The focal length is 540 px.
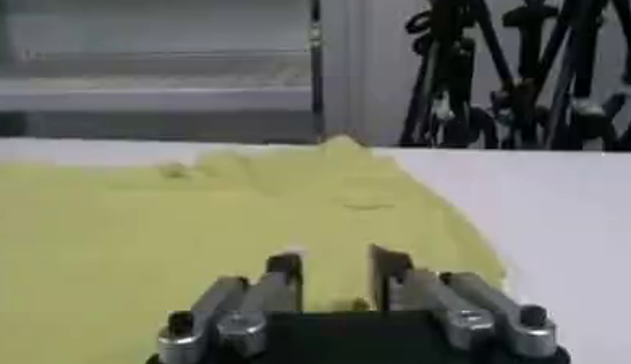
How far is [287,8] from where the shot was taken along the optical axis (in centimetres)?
130.2

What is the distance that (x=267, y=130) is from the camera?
4.590 ft

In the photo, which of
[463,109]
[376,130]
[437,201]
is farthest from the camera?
[376,130]

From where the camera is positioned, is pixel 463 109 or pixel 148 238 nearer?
pixel 148 238

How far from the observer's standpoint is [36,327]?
0.279 metres

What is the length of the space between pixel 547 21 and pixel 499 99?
0.621ft

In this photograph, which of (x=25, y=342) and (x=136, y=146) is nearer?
(x=25, y=342)

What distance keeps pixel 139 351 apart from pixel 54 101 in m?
0.965

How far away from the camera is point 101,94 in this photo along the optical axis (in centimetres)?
106.4

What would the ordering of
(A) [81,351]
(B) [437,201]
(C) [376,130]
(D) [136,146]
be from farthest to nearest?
(C) [376,130]
(D) [136,146]
(B) [437,201]
(A) [81,351]

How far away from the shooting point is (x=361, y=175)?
0.435 metres

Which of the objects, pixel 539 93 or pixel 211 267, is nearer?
pixel 211 267

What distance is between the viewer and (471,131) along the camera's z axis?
1.015 metres

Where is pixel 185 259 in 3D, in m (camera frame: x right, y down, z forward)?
(-0.080, 0.047, 0.336)

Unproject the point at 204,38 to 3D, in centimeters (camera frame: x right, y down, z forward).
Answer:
(-28.5, -37.0, 136.5)

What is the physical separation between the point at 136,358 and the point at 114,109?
90.1 centimetres

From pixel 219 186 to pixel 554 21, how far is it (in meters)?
0.929

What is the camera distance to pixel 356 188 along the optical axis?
1.369 ft

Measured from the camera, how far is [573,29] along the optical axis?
100.1 cm

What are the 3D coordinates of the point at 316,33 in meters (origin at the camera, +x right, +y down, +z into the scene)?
(0.002, -0.235, 0.837)

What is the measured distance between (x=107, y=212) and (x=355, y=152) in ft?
0.688

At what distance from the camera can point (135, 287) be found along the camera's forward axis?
0.309m

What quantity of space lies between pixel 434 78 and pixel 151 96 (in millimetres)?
550
